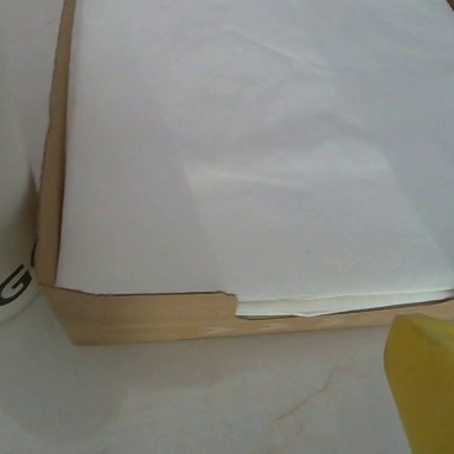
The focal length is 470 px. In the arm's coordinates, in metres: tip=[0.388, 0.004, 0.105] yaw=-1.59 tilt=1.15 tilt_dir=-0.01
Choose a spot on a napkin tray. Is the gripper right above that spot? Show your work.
Napkin tray: pixel (136, 309)
Going straight down, the gripper lands at: (182, 425)
Gap right in the image ≈ -0.013 m
Gap up in the image ≈ 0.026 m
Image right, in the arm's axes = (cos(yaw), sin(yaw)) = (cos(-1.59), sin(-1.59)) = (-0.019, -1.000)
Image up, in the arm's axes = (-sin(yaw), cos(yaw)) = (1.000, -0.019)
Move = gap right * image right + gap up * image up = -0.013 * (-0.019, -1.000) + 0.026 * (1.000, -0.019) = (0.026, 0.013) m
Target = tip + move = (0.388, 0.004) + (0.026, 0.013) = (0.414, 0.017) m
Distance to move = sqrt(0.026^2 + 0.013^2) = 0.029 m
Lined up (within 0.02 m)? 0.029 >= 0.02, so no
